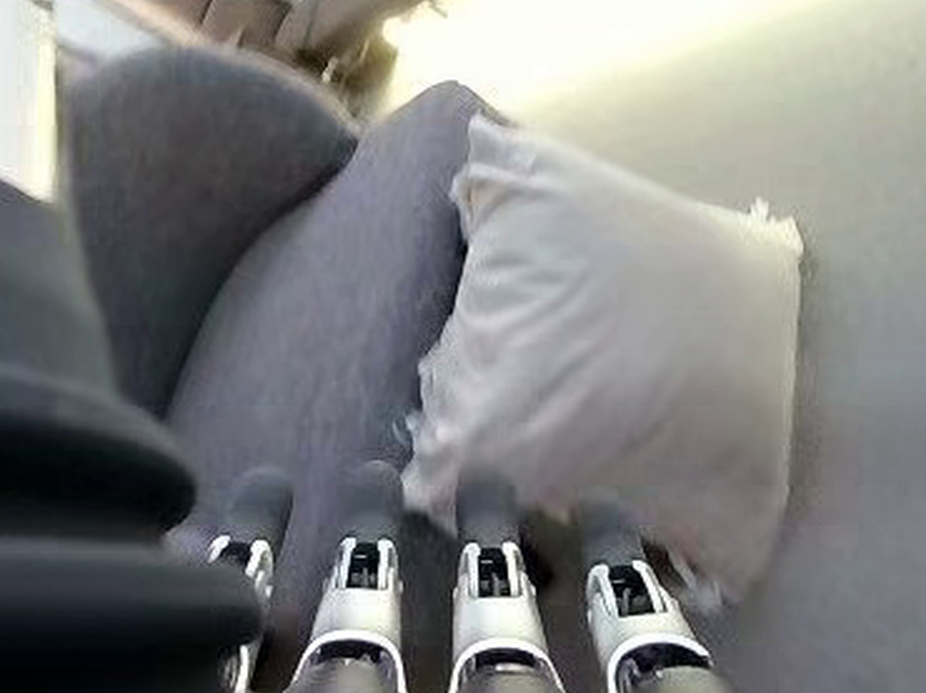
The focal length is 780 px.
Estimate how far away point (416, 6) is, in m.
1.761
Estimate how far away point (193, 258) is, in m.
1.219
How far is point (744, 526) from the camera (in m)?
0.755
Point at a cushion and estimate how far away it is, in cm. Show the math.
Position in the image: (616, 354)
Edges: (451, 318), (789, 403)
Size in pixels = √((789 − 451)² + (403 − 318)²) = 349 px
Physical size ≈ 33.3 cm
Distance = focal length × physical size / size in pixels = 780 × 33.3 / 349 = 74.4 cm
